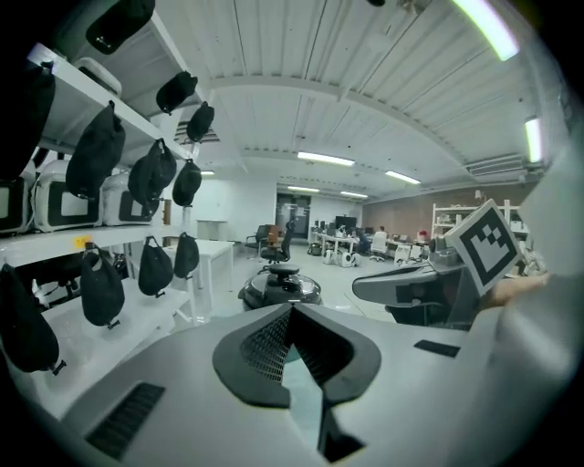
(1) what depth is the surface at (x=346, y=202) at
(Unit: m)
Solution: about 5.217 m
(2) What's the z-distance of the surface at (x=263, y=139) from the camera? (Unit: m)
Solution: about 2.651 m
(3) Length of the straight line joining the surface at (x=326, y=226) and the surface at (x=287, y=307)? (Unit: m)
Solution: about 5.057 m
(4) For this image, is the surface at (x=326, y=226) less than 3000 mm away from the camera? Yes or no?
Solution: no
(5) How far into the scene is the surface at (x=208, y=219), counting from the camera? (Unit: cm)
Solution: about 414.8 cm
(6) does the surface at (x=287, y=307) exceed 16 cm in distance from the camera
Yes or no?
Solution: no
